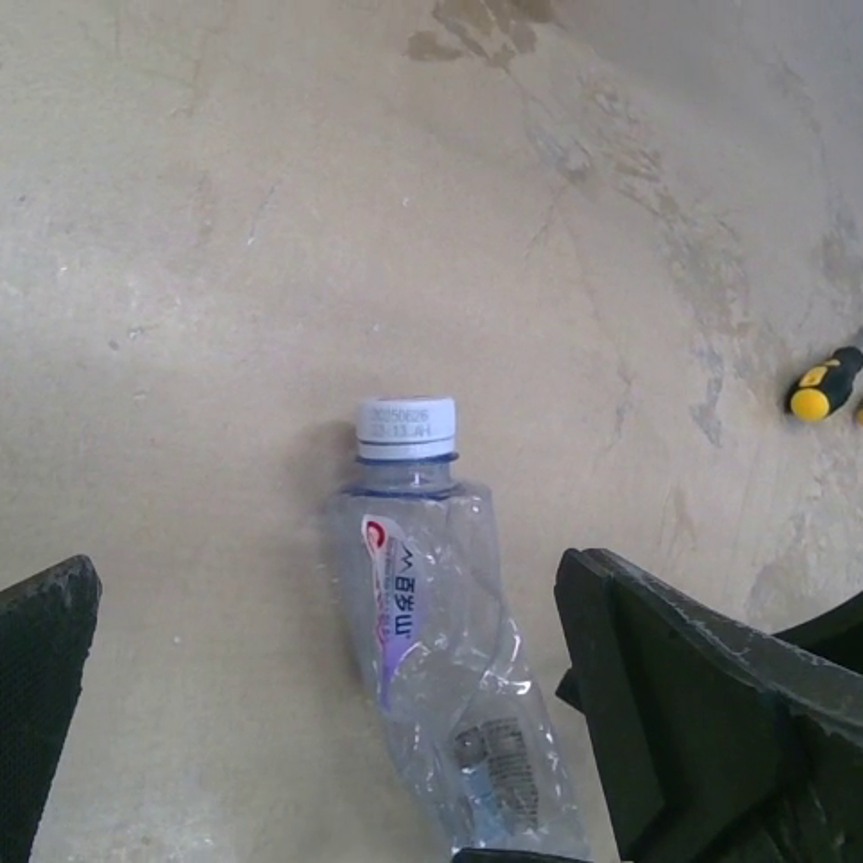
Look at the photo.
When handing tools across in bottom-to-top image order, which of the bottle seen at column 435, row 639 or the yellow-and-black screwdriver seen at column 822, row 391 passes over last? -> the yellow-and-black screwdriver
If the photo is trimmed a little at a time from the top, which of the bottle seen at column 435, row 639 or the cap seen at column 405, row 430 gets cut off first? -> the cap
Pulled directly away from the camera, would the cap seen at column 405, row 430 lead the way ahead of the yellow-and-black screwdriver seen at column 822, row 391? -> no
